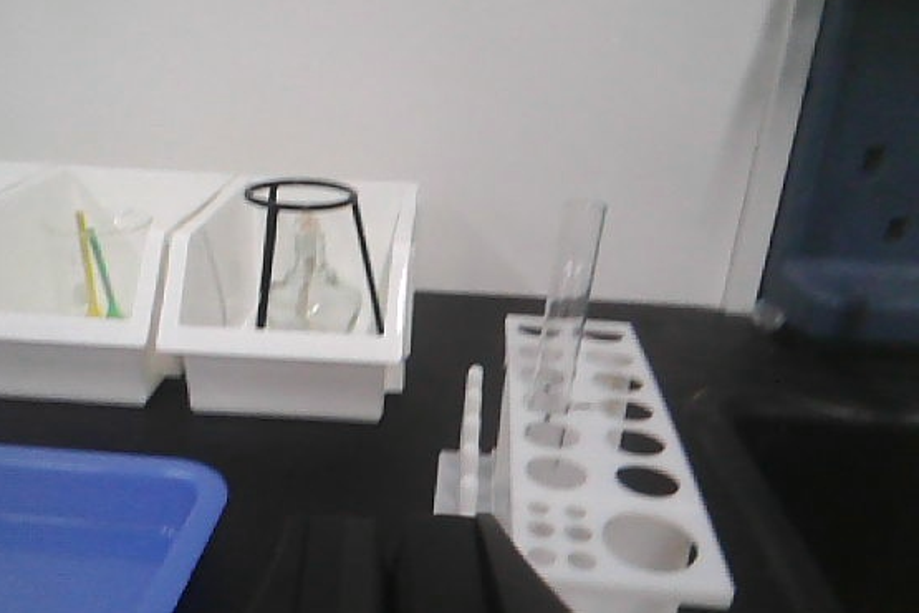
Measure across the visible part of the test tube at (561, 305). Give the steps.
Physical size ≈ 1.9 cm
Opposite edges: (545, 303), (587, 310)
Apparent size = √((587 − 545)² + (310 − 303)²) = 43 px
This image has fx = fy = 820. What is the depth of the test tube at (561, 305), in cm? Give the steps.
Depth = focal length × physical size ÷ apparent size = 820 × 1.9 ÷ 43 = 36.2 cm
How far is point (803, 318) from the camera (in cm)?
68.8
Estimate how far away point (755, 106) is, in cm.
71.6
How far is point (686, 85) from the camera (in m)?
0.71
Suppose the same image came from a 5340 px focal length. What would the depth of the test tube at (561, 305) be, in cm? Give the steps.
Depth = focal length × physical size ÷ apparent size = 5340 × 1.9 ÷ 43 = 236.0 cm
